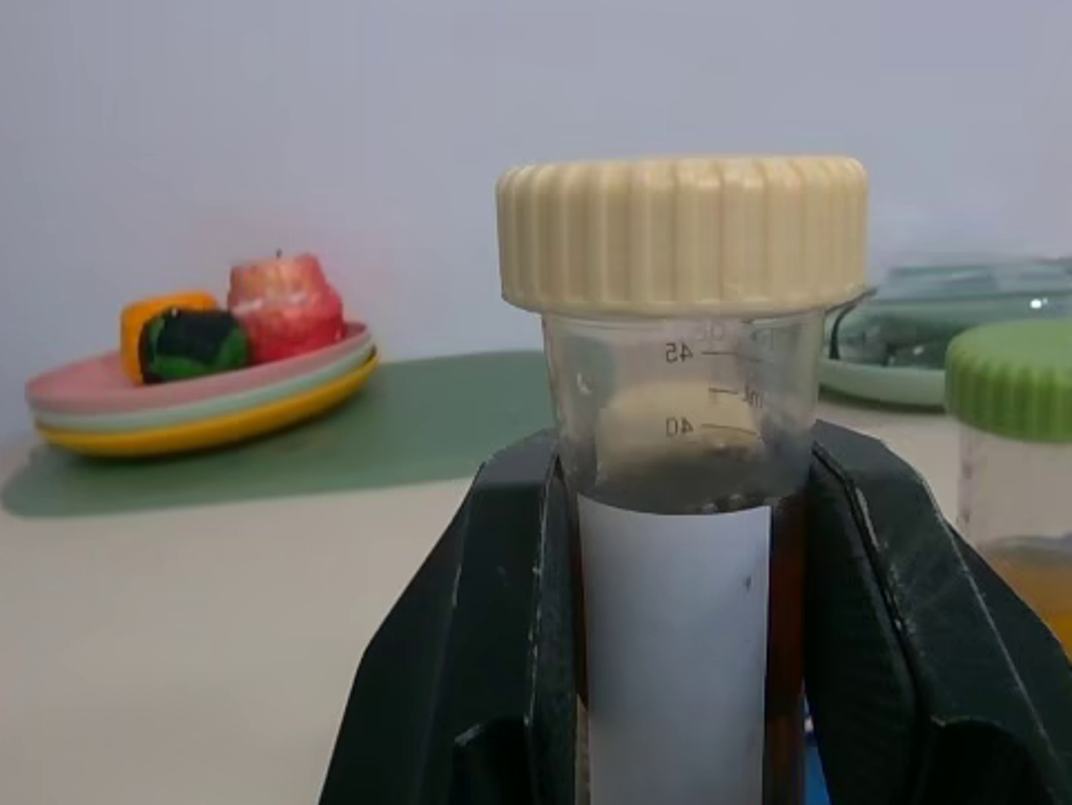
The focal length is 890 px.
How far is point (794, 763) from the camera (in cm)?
8.4
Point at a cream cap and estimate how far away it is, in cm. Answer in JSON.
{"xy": [680, 237], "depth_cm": 6.8}
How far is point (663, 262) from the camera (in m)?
0.068
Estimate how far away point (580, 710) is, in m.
0.085
